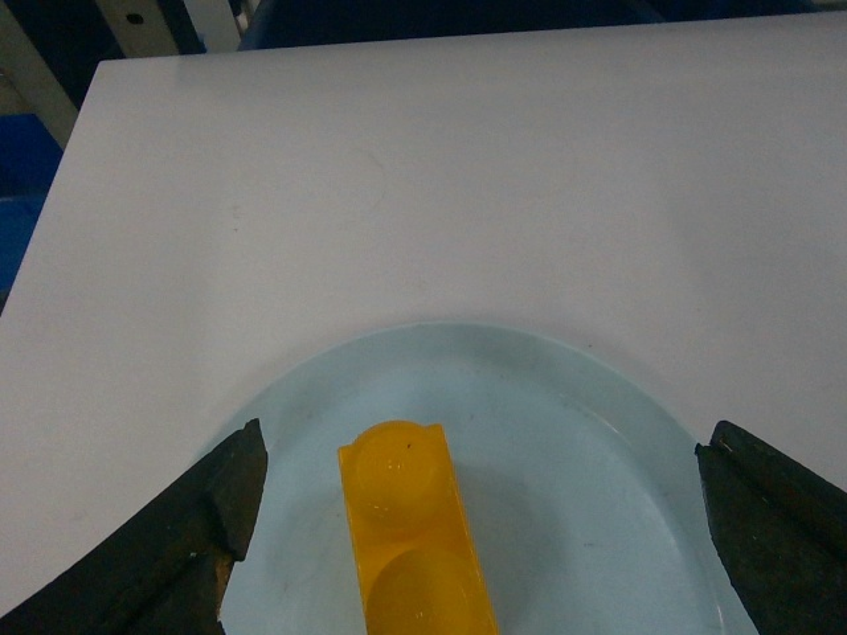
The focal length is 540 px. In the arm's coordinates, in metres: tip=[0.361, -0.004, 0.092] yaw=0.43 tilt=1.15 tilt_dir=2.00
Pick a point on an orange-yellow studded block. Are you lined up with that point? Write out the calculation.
Orange-yellow studded block: at (412, 528)
Going straight down, the gripper lands at: (477, 520)
Gap right in the picture ≈ -0.015 m
Gap up in the picture ≈ -0.005 m
Picture right, in the arm's axes = (cos(yaw), sin(yaw)) = (cos(0.43), sin(0.43)) = (0.909, 0.417)
Picture up, in the arm's axes = (-sin(yaw), cos(yaw)) = (-0.417, 0.909)
Move = gap right × picture right + gap up × picture up = -0.015 × (0.909, 0.417) + (-0.005) × (-0.417, 0.909) = (-0.012, -0.011) m
Goal = tip + move = (0.361, -0.004) + (-0.012, -0.011) = (0.349, -0.015) m
Length of the move = √((-0.012)² + (-0.011)²) = 0.016 m
Lined up (within 0.02 m)? 0.016 < 0.02, so yes
